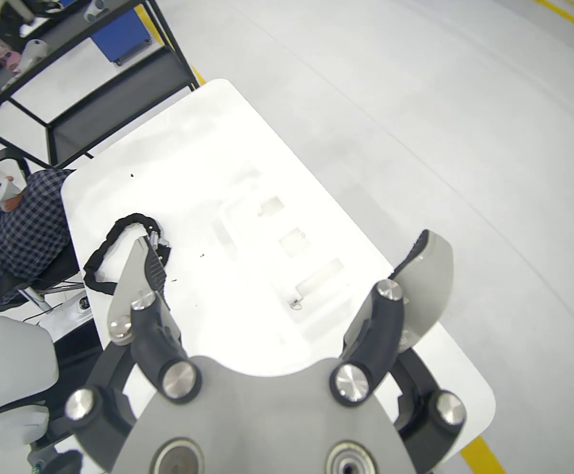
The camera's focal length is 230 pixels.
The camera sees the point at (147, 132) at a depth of 60.9 cm.
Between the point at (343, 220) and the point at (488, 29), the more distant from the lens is the point at (488, 29).
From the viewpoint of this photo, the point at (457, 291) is 93.5 cm away.
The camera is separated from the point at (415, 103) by 116.8 cm.
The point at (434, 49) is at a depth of 124.1 cm.
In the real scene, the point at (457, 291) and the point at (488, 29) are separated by 164.4 cm, point to point.
